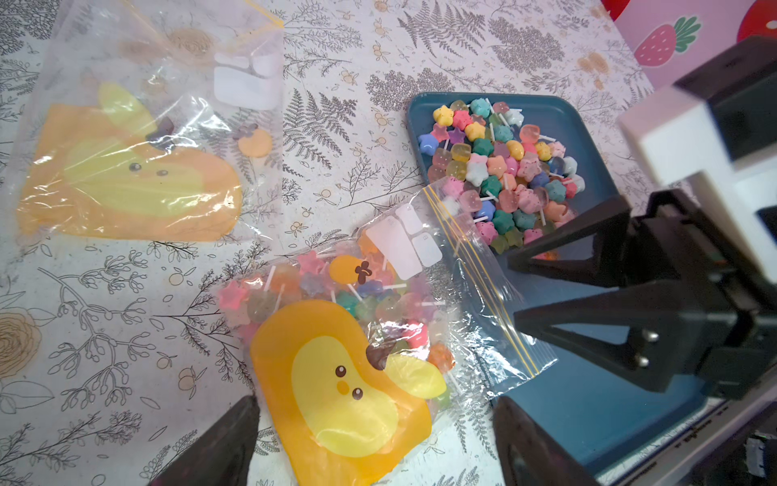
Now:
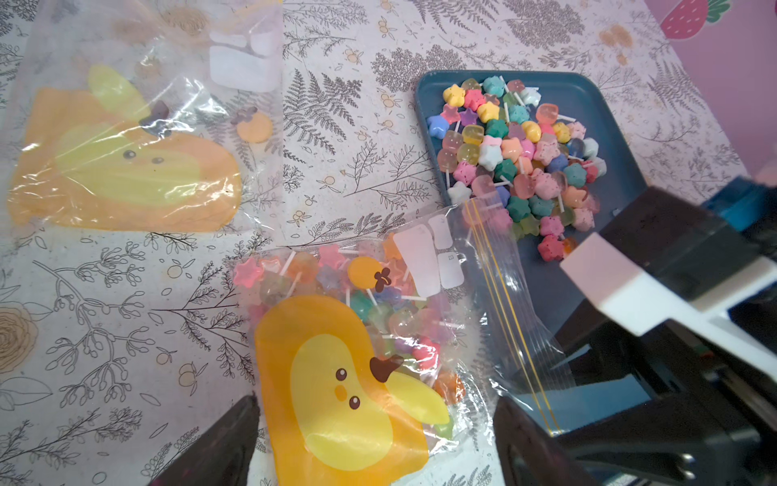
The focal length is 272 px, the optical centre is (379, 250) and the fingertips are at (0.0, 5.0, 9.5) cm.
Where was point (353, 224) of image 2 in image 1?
[348, 235]
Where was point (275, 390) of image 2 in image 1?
[276, 393]
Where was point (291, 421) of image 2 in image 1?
[297, 420]
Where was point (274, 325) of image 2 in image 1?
[269, 334]
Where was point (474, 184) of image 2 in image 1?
[461, 198]
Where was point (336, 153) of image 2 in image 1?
[332, 168]
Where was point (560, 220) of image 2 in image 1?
[542, 233]
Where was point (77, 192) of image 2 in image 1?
[84, 202]
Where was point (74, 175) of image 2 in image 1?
[82, 187]
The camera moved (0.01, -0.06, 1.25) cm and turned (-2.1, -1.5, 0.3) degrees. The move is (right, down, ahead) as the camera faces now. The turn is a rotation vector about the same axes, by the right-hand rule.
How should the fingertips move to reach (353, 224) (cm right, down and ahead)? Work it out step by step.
Same point in image 1: (348, 235)
Lens distortion: small
Corrected for the turn = (348, 235) rotated by (2.1, 1.5, -0.3) degrees = (355, 225)
Disparity in x = 355 - 353 = 2 px, too small to triangulate
Depth ~ 23.1 cm
Right of the camera = (x - centre x) * depth / focal length = (353 - 379) * 23.1 / 272 = -2.2 cm
Down from the camera = (y - centre y) * depth / focal length = (224 - 250) * 23.1 / 272 = -2.2 cm
From the fingertips = (right, down, depth) - fingertips = (-2.2, -2.2, 23.1) - (0.0, 5.0, 9.5) = (-2.2, -7.2, 13.6) cm
Between the fingers? no
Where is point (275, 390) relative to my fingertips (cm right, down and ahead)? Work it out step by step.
Same point in image 1: (276, 393)
Lens distortion: small, but non-square pixels can throw off triangulation
Depth ~ 16.4 cm
Right of the camera ~ -6.3 cm
Down from the camera ~ 7.9 cm
From the fingertips = (right, down, depth) - fingertips = (-6.3, 7.9, 16.4) - (0.0, 5.0, 9.5) = (-6.3, 2.9, 6.9) cm
Between the fingers? no
